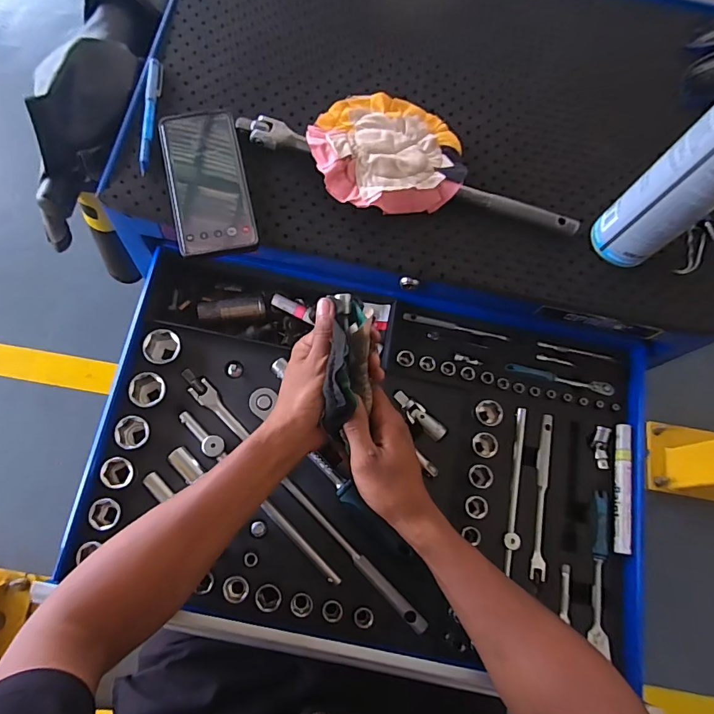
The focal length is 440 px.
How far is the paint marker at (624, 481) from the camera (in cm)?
47.9
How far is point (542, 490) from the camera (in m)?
0.484
